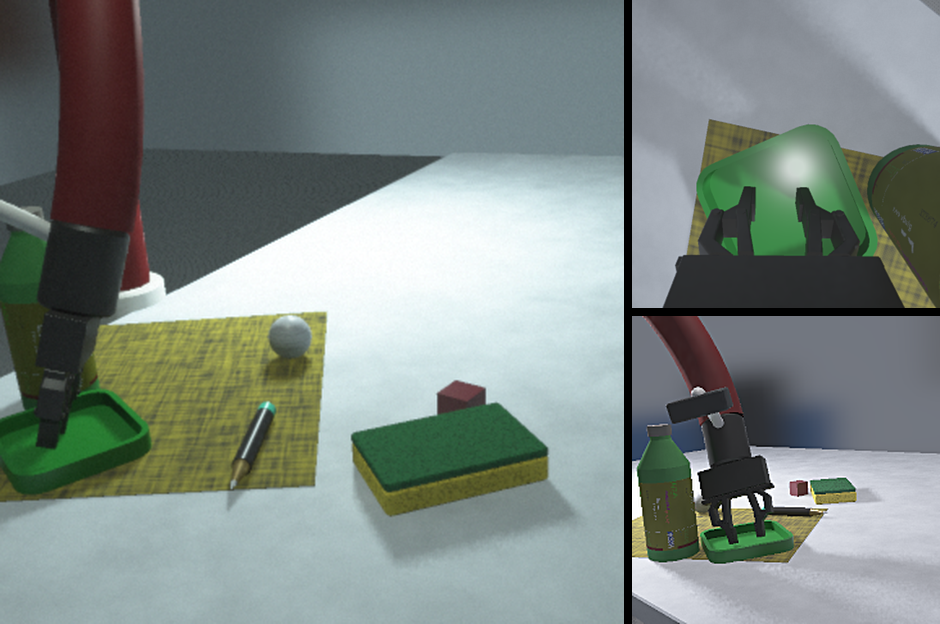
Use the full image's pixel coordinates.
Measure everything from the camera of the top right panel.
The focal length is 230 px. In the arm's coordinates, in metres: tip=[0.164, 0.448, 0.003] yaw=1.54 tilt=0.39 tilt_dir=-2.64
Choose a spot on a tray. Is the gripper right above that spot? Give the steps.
Tray: pixel (780, 186)
Spot straight below the gripper: (777, 191)
Error right in the picture ≈ 0.002 m
Error up in the picture ≈ 0.004 m
Picture right, in the arm's axes = (cos(yaw), sin(yaw)) = (cos(1.54), sin(1.54)) = (0.031, 1.000)
Picture up, in the arm's axes = (-sin(yaw), cos(yaw)) = (-1.000, 0.031)
Move = error right · picture right + error up · picture up = 0.002 · (0.031, 1.000) + 0.004 · (-1.000, 0.031) = (-0.004, 0.002) m
Goal = tip + move = (0.164, 0.448) + (-0.004, 0.002) = (0.160, 0.450) m
Distance to move = √((-0.004)² + 0.002²) = 0.004 m
Lined up (within 0.02 m)? 0.004 < 0.02, so yes
